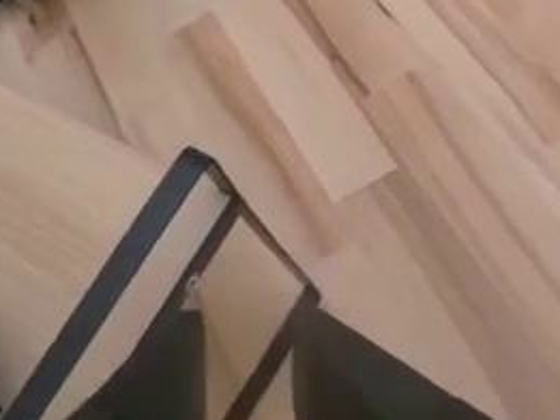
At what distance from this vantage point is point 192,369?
0.266 feet

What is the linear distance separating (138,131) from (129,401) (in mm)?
406

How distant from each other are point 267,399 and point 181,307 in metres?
0.14

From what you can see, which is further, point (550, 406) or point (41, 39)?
point (41, 39)

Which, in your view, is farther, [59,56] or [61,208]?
[59,56]

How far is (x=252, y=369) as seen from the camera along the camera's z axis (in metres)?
0.38

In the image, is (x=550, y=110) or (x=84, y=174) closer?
(x=84, y=174)

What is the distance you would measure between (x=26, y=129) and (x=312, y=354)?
23.5 cm

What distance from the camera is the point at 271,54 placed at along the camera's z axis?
0.46 meters

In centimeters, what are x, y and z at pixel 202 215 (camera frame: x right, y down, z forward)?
(-2.9, 0.2, 25.5)

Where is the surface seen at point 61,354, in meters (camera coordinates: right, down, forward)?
(-0.068, 0.045, 0.208)

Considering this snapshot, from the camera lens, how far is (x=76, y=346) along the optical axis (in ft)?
0.68

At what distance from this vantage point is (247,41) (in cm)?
46.9

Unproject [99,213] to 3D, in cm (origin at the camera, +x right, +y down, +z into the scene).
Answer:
(-7.1, 0.1, 26.7)

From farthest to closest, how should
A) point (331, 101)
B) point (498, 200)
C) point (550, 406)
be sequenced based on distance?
point (331, 101) → point (498, 200) → point (550, 406)

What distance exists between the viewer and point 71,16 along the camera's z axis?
1.706 feet

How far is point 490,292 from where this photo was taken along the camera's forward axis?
368 millimetres

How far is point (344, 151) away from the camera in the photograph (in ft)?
1.38

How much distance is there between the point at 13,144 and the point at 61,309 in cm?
8.3

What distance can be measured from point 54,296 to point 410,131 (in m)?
0.24

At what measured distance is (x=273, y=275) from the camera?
39.8 cm

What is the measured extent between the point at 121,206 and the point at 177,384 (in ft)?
0.65

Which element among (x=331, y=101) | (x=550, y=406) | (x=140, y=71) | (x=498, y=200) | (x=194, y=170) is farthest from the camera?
(x=140, y=71)
